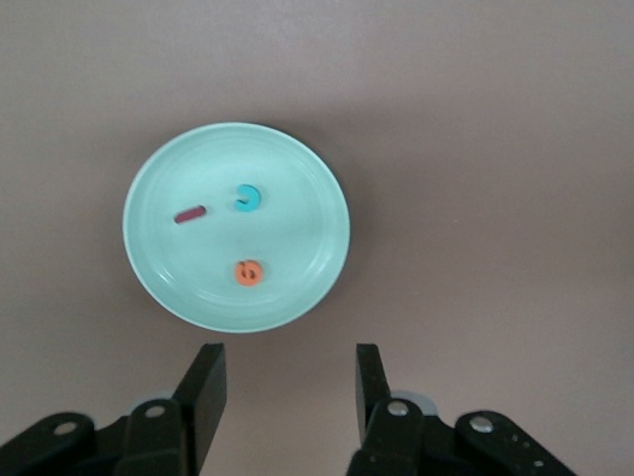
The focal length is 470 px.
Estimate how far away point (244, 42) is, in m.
0.395
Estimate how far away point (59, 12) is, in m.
0.376
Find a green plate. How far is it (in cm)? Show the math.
Position in the image: (295, 234)
Opposite edges: (123, 227), (349, 227)
Size in the image = 349 - 123 = 226 px
Physical size: about 19.9 cm
Distance = focal length * physical size / size in the image = 470 * 19.9 / 226 = 41.4 cm
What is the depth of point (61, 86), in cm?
39.1
